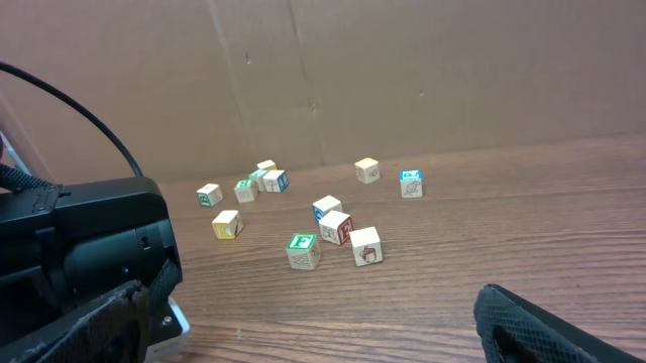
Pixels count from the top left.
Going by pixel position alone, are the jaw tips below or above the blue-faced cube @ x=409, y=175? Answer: below
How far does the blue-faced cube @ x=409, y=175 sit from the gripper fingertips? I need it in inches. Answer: 16.1 inches
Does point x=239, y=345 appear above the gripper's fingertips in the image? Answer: no
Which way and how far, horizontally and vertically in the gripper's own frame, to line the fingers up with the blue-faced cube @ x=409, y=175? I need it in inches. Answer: right: 5.0 inches / down: 4.8 inches
